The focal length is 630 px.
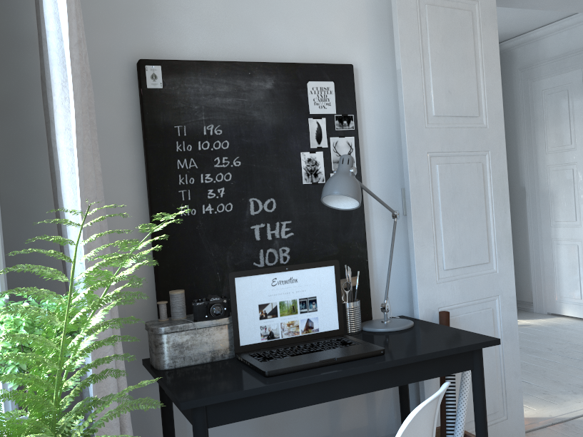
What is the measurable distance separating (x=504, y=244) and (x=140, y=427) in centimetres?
191

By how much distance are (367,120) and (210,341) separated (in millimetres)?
1289

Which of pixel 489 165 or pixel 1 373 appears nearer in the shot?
pixel 1 373

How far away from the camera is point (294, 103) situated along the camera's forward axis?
2.74 meters

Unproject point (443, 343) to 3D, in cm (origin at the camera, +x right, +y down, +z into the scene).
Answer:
(54, 45, 225)

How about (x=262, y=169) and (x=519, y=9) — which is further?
(x=519, y=9)

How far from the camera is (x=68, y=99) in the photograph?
1733 mm

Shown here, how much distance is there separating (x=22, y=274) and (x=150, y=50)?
1.00 meters

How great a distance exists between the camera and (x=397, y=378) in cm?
215

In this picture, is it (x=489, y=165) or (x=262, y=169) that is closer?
(x=262, y=169)

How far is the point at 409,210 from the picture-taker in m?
2.83

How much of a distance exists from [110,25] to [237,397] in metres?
1.53

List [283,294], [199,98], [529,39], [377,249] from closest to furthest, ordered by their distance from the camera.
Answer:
[283,294], [199,98], [377,249], [529,39]

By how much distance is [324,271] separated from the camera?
242 centimetres

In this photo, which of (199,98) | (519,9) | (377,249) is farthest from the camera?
(519,9)

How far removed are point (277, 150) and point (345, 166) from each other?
446mm

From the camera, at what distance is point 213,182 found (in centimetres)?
259

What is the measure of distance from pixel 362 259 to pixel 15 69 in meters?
1.60

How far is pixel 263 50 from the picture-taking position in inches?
108

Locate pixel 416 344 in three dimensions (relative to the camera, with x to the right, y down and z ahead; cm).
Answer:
(45, 46, 227)

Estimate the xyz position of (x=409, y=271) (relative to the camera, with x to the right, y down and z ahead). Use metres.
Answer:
(0.57, 0.25, 3.02)

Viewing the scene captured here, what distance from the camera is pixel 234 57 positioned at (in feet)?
8.84

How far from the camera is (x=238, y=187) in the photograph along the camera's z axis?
104 inches
